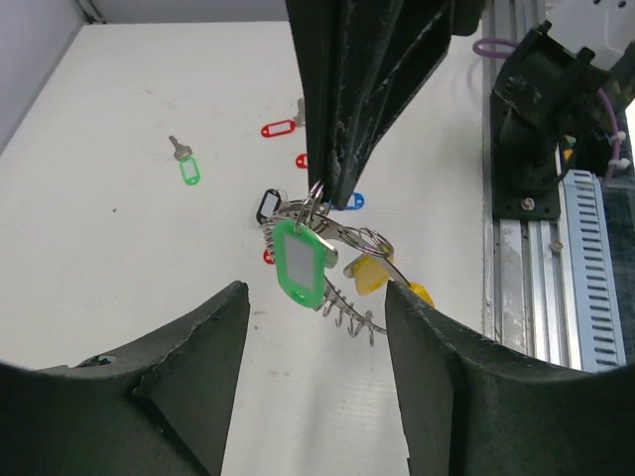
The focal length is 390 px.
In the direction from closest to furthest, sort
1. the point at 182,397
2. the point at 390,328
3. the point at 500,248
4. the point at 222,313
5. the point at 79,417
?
1. the point at 79,417
2. the point at 182,397
3. the point at 222,313
4. the point at 390,328
5. the point at 500,248

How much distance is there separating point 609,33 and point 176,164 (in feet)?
1.610

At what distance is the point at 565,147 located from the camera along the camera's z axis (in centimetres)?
47.1

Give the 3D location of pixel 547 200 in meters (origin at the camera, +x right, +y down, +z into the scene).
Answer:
(0.256, -0.046, 0.431)

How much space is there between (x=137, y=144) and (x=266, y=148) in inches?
7.73

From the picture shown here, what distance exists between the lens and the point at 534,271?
408 millimetres

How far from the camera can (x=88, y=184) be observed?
0.541 m

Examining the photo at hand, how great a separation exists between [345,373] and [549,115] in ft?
1.023

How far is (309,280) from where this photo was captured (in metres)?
0.153

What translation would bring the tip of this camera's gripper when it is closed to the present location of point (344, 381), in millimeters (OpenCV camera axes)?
(26, 120, 235)

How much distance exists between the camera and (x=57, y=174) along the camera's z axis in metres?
0.557

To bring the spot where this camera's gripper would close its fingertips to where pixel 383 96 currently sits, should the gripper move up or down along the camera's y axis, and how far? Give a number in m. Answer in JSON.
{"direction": "up", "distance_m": 0.071}

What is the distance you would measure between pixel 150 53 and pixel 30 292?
423 millimetres

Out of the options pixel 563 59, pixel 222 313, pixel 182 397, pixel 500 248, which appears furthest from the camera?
pixel 500 248

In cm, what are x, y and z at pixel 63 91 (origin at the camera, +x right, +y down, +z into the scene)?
(-42.0, -24.8, 63.6)

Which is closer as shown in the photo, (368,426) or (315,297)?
(315,297)

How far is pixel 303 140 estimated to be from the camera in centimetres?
52.2

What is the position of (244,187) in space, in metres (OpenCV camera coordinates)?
(-0.095, -0.070, 0.502)

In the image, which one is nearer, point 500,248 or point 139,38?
point 500,248

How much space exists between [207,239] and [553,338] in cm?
39.0

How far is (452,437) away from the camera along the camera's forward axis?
2.90 inches

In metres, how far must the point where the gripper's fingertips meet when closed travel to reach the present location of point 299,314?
0.277

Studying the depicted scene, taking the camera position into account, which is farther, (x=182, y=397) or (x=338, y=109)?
(x=338, y=109)

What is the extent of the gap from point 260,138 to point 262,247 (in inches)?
6.55

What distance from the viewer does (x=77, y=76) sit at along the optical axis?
647 millimetres

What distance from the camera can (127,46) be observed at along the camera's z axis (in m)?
0.664

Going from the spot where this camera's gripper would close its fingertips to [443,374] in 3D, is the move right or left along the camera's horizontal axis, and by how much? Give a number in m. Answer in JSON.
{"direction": "right", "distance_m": 0.026}
